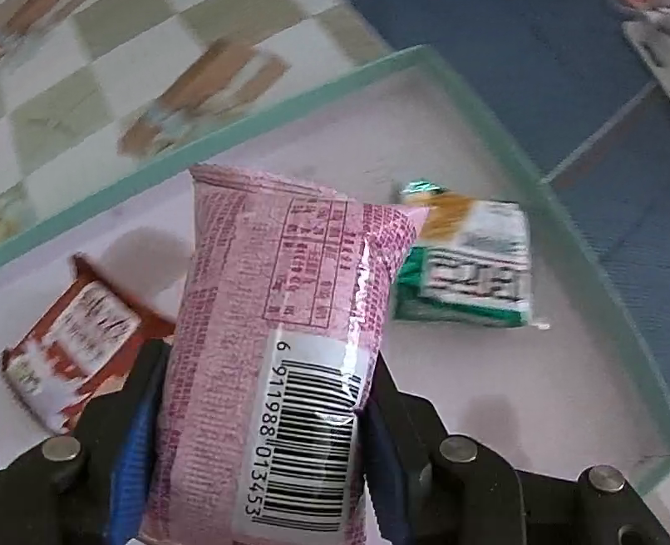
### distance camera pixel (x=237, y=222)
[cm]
11.1 cm.

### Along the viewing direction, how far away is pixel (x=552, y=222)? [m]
Estimated at 0.215 m.

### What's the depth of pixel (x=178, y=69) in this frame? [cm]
Somewhere near 27.8 cm.

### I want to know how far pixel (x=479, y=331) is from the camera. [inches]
The depth is 8.7 in.

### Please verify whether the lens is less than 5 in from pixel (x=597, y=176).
Nope

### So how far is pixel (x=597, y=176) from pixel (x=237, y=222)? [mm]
About 217 mm.

